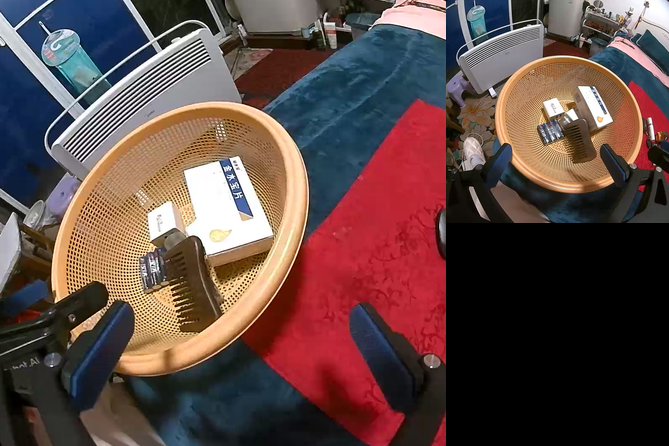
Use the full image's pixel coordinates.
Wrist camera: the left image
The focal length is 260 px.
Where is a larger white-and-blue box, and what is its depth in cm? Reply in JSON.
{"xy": [226, 211], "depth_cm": 24.0}
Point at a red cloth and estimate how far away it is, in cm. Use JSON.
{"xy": [390, 241], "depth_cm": 22.9}
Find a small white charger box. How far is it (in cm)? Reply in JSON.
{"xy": [165, 222], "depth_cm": 29.7}
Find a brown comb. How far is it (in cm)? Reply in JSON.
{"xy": [194, 291], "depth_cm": 24.1}
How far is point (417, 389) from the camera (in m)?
0.06
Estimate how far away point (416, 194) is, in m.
0.24
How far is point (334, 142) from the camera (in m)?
0.30
